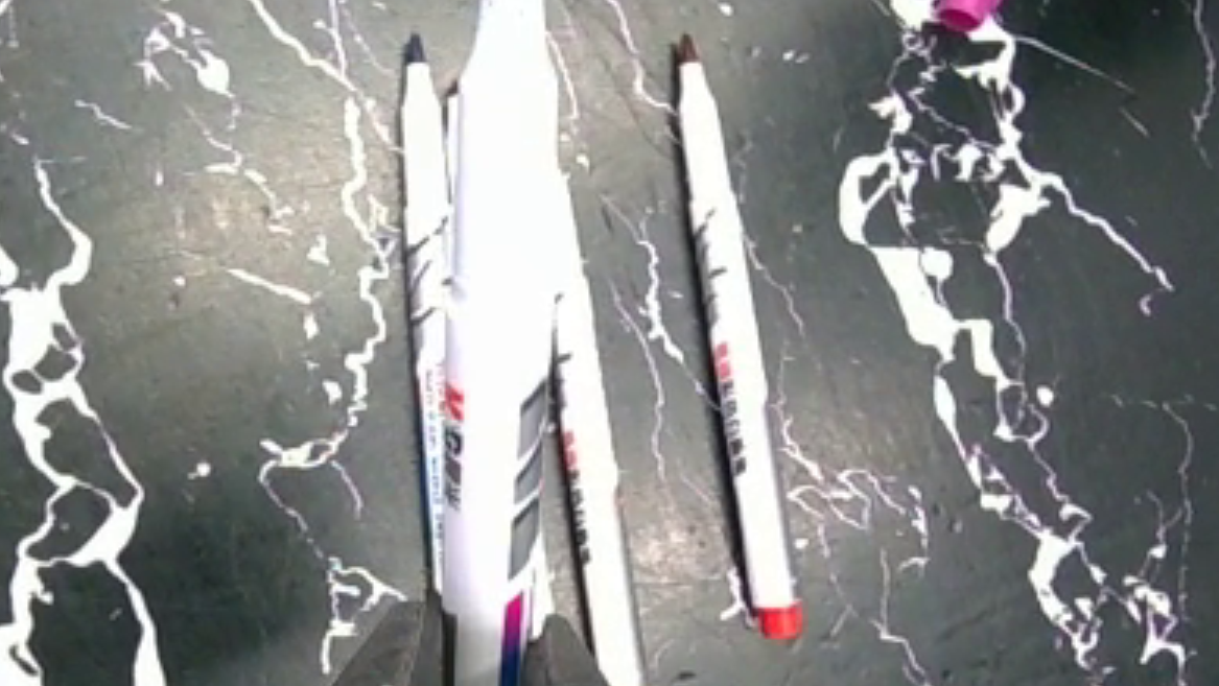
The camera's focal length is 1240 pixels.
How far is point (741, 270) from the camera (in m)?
0.269
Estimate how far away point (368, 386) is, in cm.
26.4
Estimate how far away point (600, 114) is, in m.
0.269
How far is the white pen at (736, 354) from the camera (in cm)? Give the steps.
Real span ~ 13.4 cm
Edge pixels: (689, 38), (779, 636)
Span in pixels = sqrt((779 - 689)**2 + (636 - 38)**2) = 605 px
Distance from the camera = focal length * real span / span in pixels = 1240 * 13.4 / 605 = 27.5 cm
